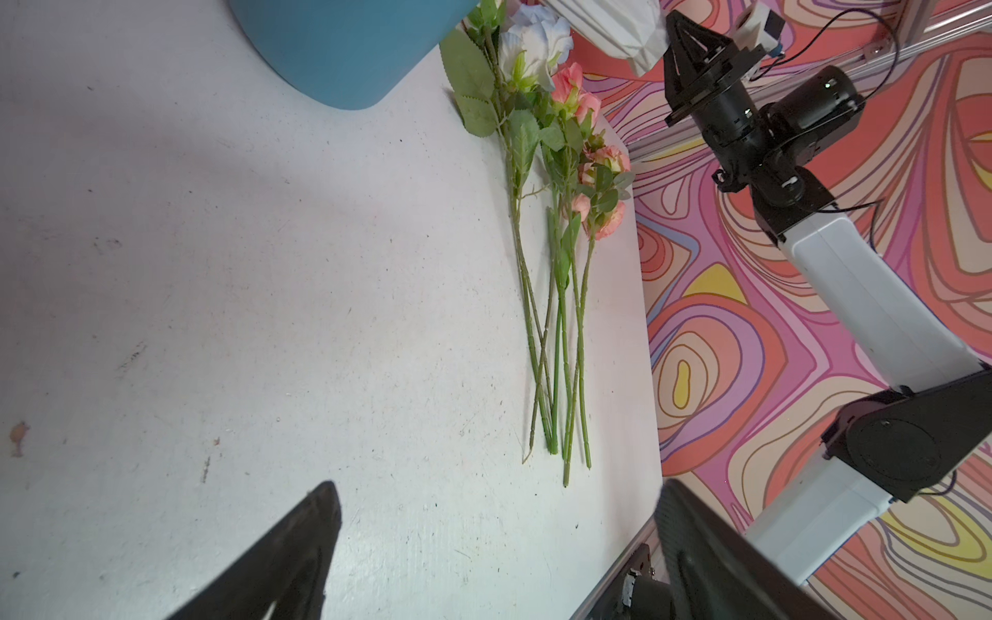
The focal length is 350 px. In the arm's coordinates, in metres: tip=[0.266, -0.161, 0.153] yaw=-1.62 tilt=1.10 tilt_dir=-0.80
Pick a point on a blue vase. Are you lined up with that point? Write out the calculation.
Blue vase: at (342, 48)
Where the gripper would land, going straight down: (278, 452)
Error right in the image ≈ -0.015 m, ignoring height (the point only appears right of the landing spot because of the viewpoint)
Error up in the image ≈ 0.194 m
Image right, in the arm's axes = (cos(yaw), sin(yaw)) = (cos(-1.62), sin(-1.62)) = (-0.049, -0.999)
Image up, in the arm's axes = (-sin(yaw), cos(yaw)) = (0.999, -0.049)
Move = error right · image right + error up · image up = -0.015 · (-0.049, -0.999) + 0.194 · (0.999, -0.049) = (0.195, 0.005) m
Goal = tip + move = (0.266, -0.161) + (0.195, 0.005) = (0.461, -0.156) m
Length of the move = √(0.195² + 0.005²) = 0.195 m
Lined up (within 0.02 m)? 0.195 ≥ 0.02, so no
